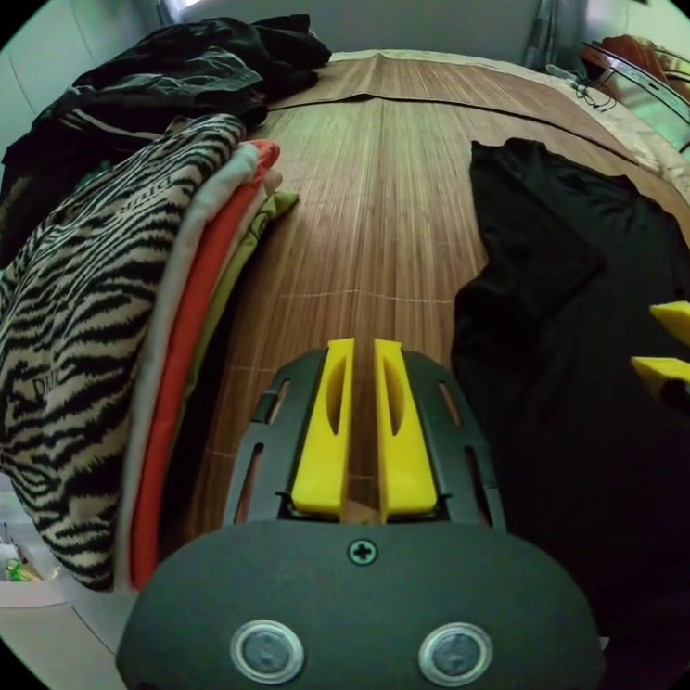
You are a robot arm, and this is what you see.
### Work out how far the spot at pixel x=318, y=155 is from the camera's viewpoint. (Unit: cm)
About 32.8 centimetres

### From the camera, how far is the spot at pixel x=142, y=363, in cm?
About 14.2 centimetres

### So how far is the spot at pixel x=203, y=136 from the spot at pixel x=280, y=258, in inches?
About 5.5 inches

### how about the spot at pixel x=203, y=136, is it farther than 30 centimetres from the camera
No

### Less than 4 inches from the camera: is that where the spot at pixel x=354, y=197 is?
No

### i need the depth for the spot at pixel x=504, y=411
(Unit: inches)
About 6.5 inches

